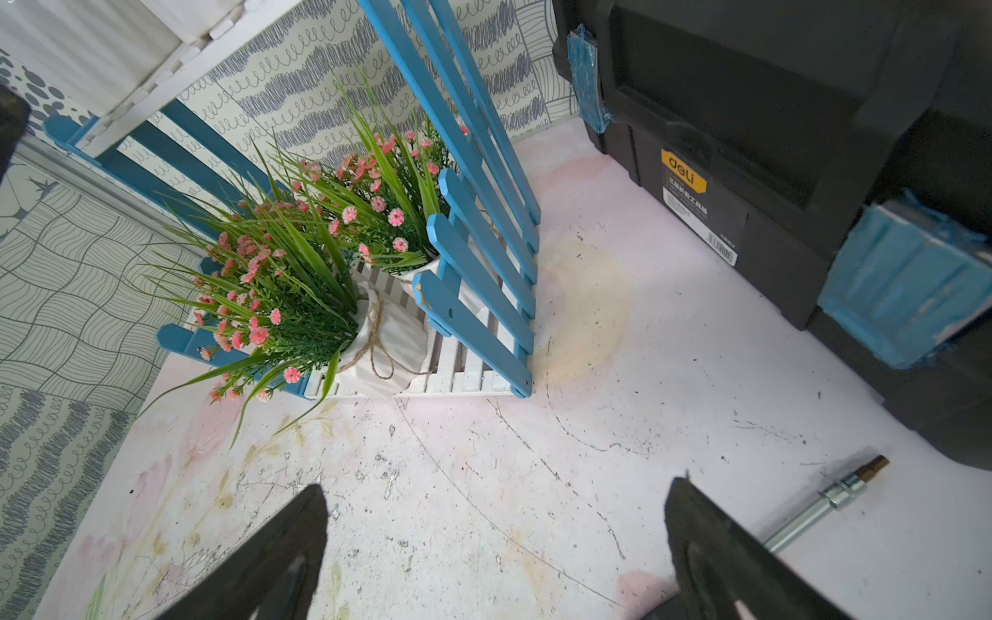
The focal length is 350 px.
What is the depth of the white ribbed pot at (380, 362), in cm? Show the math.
True span ≈ 8.8 cm
Edges: (374, 396), (394, 301)
Span in pixels = √((394 − 374)² + (396 − 301)²) = 97 px
Distance = focal length × true span ÷ span in pixels = 350 × 8.8 ÷ 97 = 31.8 cm
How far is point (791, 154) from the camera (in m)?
0.170
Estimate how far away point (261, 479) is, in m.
0.411
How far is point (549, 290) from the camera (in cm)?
35.5
